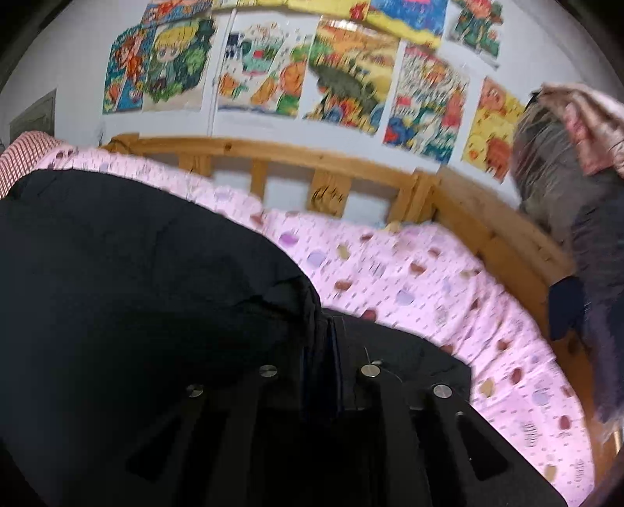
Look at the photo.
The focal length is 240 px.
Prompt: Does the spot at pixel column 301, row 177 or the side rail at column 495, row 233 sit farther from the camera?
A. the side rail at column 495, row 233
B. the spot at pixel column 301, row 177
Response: B

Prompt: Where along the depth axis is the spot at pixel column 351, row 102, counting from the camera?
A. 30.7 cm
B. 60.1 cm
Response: B

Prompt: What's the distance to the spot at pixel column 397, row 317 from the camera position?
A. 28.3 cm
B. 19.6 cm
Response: B

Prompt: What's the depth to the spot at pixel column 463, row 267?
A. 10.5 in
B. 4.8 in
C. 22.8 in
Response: A

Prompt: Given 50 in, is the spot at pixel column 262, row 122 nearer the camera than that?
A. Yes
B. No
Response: A

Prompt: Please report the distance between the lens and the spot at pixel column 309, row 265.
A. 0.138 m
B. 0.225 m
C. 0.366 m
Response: B

